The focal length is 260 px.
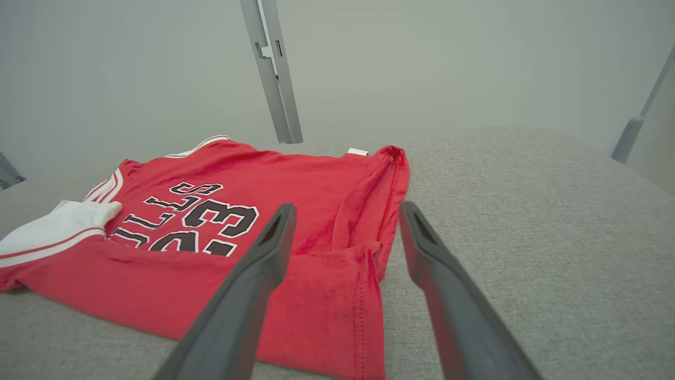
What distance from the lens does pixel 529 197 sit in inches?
10.15

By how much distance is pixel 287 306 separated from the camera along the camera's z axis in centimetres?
17.0

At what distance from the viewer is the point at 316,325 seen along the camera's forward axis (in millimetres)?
158

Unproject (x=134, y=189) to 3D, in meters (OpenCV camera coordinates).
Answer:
(-0.269, 0.000, 0.337)

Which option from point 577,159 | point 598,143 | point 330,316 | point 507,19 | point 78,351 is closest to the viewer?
point 330,316

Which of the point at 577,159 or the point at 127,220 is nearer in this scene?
the point at 127,220

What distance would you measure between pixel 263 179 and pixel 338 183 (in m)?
0.096

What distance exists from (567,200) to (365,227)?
20.4 cm

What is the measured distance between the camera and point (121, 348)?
7.01 inches

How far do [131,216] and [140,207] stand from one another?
0.017m

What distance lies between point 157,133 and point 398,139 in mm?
732

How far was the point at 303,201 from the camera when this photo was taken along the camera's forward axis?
10.97 inches

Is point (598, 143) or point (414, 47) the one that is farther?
point (598, 143)

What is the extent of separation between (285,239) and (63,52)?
3.199 ft

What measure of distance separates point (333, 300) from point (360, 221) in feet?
0.299

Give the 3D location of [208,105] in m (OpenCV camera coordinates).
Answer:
(-0.356, -0.233, 0.711)

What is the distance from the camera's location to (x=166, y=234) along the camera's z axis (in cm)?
25.8

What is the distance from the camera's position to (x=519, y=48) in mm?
589

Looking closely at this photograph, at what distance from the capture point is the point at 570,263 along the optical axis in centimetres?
19.3

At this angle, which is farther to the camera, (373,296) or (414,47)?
(414,47)

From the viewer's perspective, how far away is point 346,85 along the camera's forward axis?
654mm

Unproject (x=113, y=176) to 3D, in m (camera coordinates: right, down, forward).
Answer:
(-0.335, -0.020, 0.377)

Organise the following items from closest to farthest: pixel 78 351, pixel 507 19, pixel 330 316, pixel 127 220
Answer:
pixel 330 316 → pixel 78 351 → pixel 127 220 → pixel 507 19
